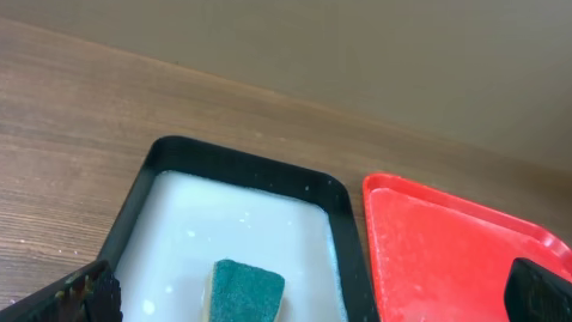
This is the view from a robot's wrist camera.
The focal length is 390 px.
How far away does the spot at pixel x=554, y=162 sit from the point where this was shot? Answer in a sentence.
The camera is separated from the spot at pixel x=554, y=162 by 0.760 meters.
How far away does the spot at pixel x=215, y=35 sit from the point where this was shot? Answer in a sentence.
The camera is separated from the spot at pixel x=215, y=35 by 0.561 meters.
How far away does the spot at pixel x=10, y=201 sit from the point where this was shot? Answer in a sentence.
The camera is separated from the spot at pixel x=10, y=201 by 0.304 meters.
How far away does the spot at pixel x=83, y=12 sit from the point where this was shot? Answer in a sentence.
The camera is separated from the spot at pixel x=83, y=12 by 0.532 meters.
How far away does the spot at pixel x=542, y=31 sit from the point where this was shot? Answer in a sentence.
The camera is separated from the spot at pixel x=542, y=31 by 0.591 meters.
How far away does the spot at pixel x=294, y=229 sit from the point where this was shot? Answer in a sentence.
The camera is separated from the spot at pixel x=294, y=229 by 0.366 meters.
